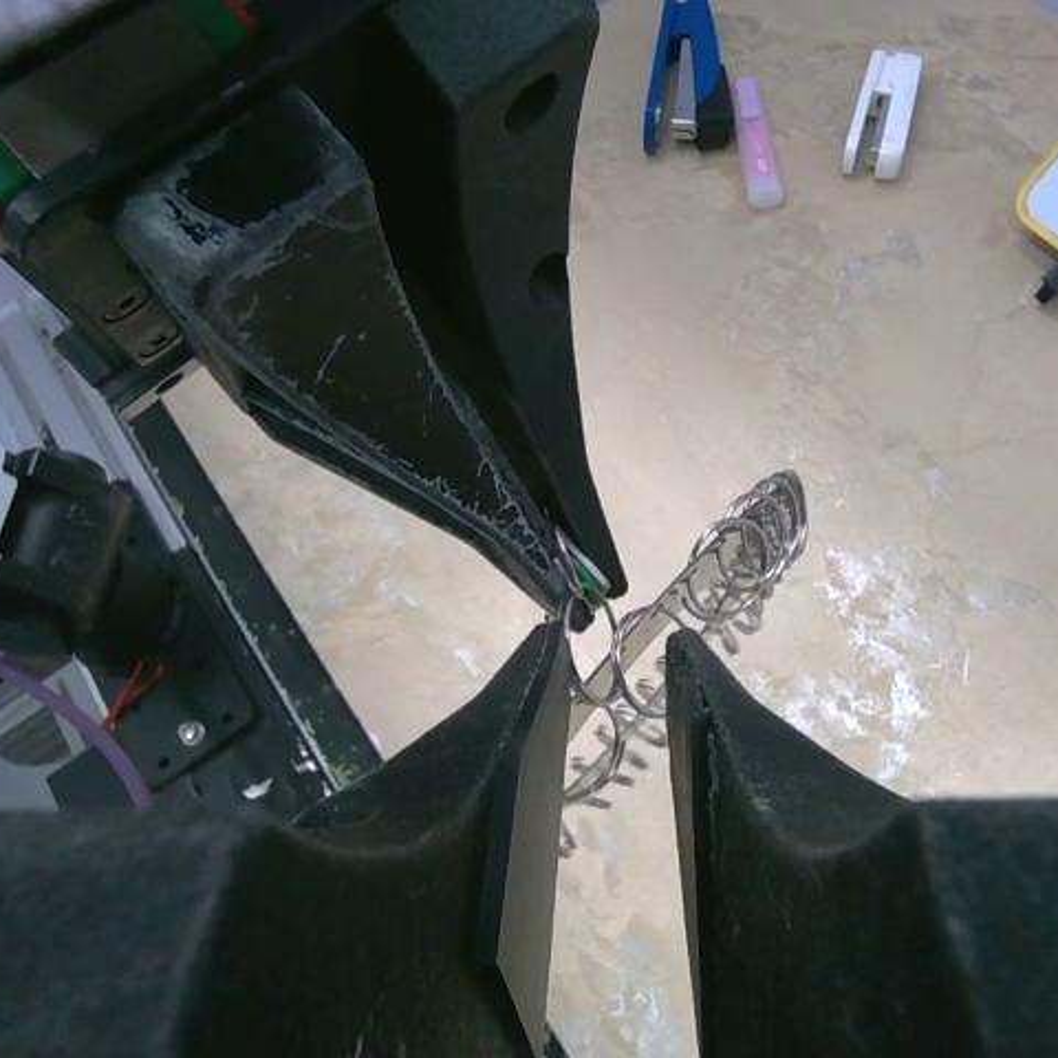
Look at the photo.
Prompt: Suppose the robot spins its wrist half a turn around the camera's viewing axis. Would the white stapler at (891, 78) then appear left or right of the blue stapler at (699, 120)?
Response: left

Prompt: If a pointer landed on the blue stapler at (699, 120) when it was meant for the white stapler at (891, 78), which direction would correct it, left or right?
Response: right

